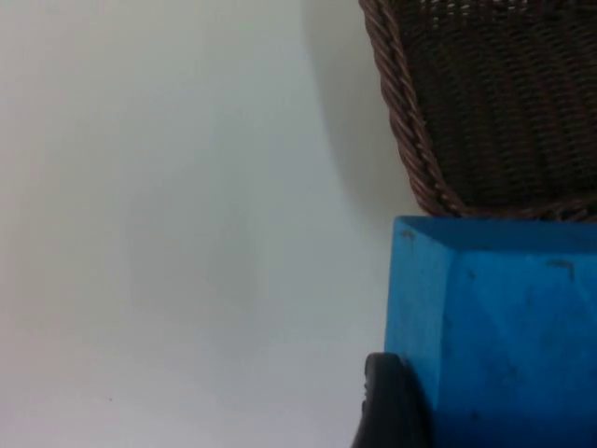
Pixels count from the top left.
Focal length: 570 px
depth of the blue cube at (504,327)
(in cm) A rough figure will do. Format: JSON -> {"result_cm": 10}
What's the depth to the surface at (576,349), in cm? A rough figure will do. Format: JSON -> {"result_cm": 10}
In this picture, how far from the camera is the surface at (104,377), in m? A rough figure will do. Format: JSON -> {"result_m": 0.32}
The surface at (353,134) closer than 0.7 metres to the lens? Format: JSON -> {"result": true}
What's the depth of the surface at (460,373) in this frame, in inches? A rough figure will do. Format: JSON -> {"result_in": 4}
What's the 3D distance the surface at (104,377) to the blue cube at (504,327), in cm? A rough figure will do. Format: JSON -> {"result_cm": 28}
